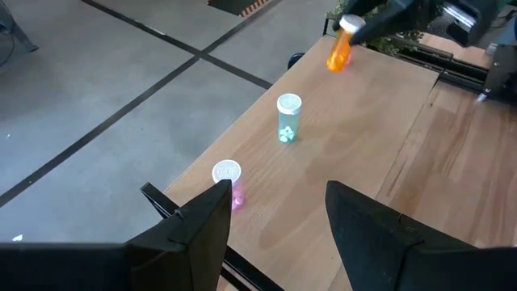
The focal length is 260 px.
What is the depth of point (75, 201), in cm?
138.8
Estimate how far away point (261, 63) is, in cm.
199.9
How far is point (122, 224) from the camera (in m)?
1.309
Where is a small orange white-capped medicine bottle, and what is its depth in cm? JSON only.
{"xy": [352, 23], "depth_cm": 28.5}
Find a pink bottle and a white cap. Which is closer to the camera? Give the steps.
Pink bottle: pixel (227, 168), depth ≈ 23.7 cm
White cap: pixel (289, 100), depth ≈ 28.9 cm
Compare the depths: 23.7 < 28.9
Answer: pink bottle
